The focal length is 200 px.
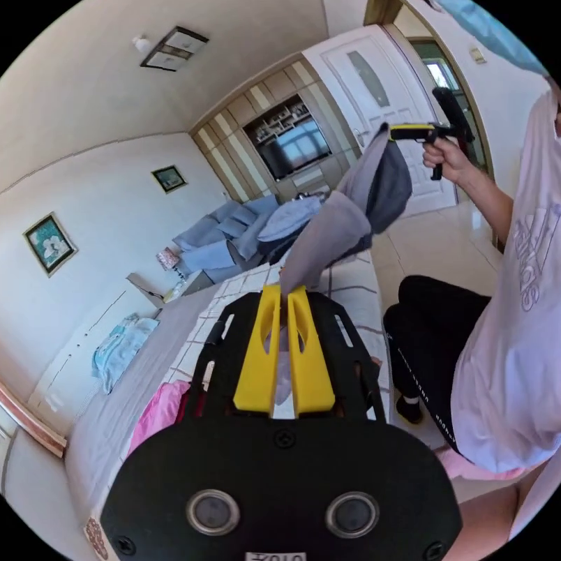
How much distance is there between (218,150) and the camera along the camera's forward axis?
3.695m

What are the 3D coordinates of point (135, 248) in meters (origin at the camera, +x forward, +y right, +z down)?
(2.259, -2.001, -0.469)

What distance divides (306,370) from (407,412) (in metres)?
1.024

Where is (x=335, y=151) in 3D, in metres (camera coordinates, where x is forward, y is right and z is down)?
(3.296, 1.077, -2.539)

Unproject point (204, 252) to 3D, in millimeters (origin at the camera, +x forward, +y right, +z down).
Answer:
(2441, -988, -365)

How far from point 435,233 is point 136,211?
3.891 m

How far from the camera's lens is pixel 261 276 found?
126.7cm

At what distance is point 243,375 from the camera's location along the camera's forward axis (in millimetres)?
69

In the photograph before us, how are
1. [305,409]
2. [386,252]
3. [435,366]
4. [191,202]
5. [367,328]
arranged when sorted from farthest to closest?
[191,202] > [386,252] > [367,328] > [435,366] > [305,409]

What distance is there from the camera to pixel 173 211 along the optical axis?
2.911m

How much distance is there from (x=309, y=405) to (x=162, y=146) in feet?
14.986

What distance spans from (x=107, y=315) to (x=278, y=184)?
3.851 meters

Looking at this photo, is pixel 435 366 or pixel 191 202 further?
pixel 191 202

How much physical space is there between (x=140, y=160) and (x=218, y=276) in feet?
8.421

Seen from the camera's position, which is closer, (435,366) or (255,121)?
(435,366)

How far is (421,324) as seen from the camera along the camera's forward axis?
0.528 meters

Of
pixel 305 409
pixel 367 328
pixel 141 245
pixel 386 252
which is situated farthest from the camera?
pixel 141 245

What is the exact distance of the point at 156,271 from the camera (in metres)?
2.453

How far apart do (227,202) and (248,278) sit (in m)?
3.330

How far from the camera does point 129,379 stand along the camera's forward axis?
1.132 metres

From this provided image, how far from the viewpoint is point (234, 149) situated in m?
3.645

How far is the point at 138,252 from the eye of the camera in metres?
2.281
